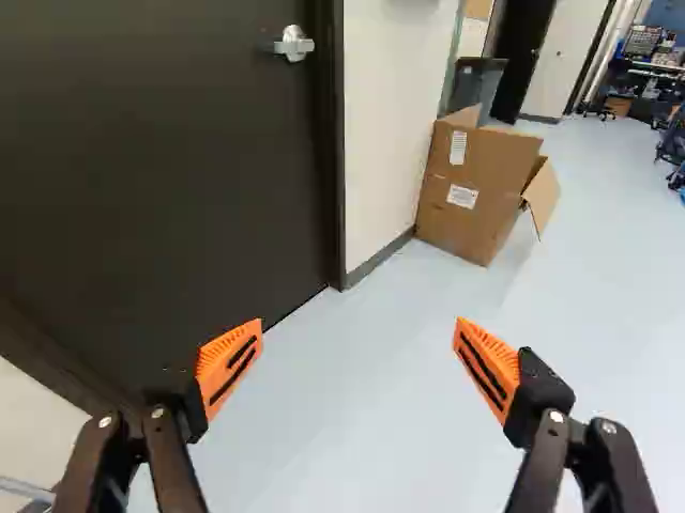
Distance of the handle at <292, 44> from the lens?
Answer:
Maybe 0.609 m.
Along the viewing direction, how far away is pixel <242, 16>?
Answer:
0.539 m from the camera.
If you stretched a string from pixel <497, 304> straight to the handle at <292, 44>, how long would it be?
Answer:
About 1.241 m, straight-line.
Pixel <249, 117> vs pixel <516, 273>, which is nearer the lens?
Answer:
It looks like pixel <249, 117> is nearer.
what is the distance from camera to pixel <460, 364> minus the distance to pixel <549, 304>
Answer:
Close to -0.249 m.
